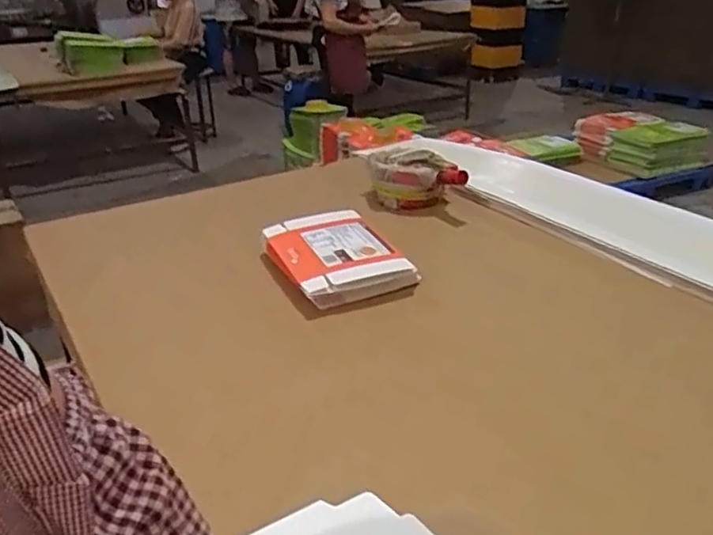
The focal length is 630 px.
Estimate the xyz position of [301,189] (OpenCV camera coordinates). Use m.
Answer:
(-0.168, -0.240, 1.935)

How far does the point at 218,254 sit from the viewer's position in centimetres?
189.2

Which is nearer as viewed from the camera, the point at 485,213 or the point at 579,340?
the point at 579,340

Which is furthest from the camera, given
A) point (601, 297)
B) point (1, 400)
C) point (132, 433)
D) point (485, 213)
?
point (485, 213)

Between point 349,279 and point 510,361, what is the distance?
577mm

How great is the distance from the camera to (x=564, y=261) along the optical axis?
1437mm

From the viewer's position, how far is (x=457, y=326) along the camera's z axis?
164.0cm

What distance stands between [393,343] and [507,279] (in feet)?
1.22

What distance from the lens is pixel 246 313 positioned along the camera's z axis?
6.110 feet

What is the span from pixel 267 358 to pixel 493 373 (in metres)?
0.66

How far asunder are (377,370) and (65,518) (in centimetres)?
147.3

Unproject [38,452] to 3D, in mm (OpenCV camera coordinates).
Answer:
(-137, 79, 270)

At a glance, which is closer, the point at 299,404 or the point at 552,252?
the point at 552,252

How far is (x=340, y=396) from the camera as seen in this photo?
5.801 ft

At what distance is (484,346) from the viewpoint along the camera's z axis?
5.254 feet

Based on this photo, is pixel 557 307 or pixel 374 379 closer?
pixel 557 307

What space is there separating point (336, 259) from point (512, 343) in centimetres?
54.9

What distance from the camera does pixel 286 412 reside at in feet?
5.92

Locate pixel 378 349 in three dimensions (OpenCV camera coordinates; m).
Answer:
(0.061, 0.227, 1.740)

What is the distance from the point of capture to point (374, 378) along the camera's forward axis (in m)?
1.74

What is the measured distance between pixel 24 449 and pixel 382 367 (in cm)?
149.1

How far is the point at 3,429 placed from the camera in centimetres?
25.9

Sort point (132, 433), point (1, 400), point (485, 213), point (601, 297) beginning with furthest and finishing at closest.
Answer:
1. point (485, 213)
2. point (601, 297)
3. point (132, 433)
4. point (1, 400)
